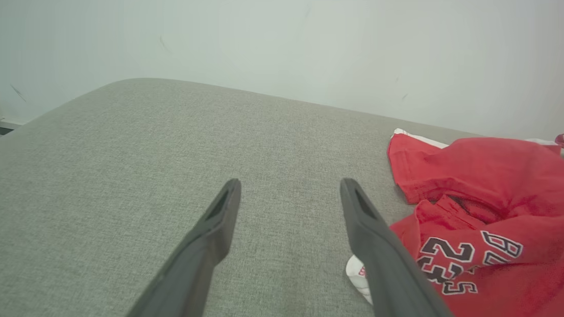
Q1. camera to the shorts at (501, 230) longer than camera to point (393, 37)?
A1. nope

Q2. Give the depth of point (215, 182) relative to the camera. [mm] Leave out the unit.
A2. 238

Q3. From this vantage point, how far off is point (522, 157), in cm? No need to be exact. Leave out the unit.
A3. 22

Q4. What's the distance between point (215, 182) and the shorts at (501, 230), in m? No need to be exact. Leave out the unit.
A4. 0.23

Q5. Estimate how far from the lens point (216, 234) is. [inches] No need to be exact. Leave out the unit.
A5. 3

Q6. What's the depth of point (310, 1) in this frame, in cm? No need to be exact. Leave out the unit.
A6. 55

